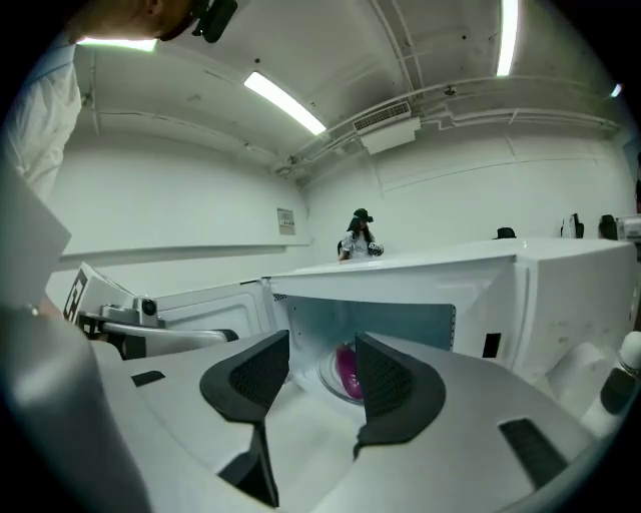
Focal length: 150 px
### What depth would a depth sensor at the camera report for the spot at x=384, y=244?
2.58 m

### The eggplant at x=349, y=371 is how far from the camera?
0.22 m

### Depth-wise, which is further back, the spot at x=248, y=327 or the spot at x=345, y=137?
the spot at x=345, y=137

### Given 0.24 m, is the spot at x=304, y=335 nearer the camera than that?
nope

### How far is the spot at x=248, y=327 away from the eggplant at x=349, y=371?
0.20 m

